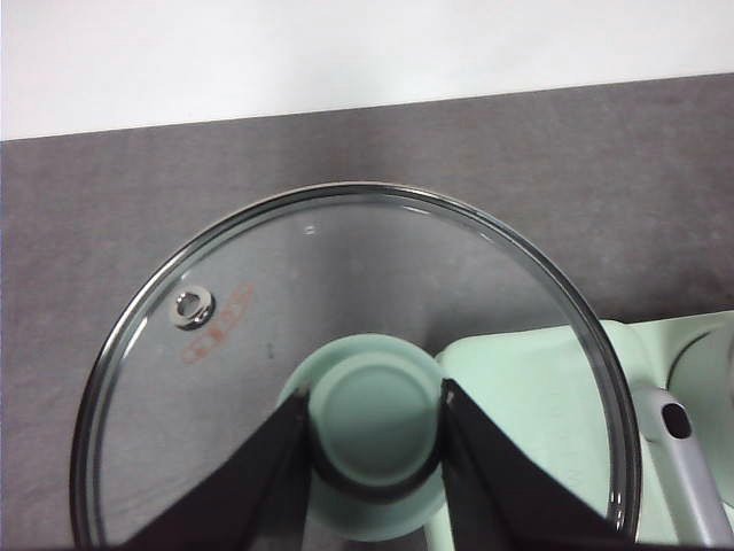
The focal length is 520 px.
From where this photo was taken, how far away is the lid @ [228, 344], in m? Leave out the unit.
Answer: 0.163
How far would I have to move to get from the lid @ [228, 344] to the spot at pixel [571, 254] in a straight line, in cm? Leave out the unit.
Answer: 45.6
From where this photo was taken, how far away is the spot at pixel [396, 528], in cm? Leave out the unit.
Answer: 11.6
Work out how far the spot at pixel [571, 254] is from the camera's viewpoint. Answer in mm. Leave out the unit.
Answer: 542
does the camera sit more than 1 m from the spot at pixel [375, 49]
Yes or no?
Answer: No
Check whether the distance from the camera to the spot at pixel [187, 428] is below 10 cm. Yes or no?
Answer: No
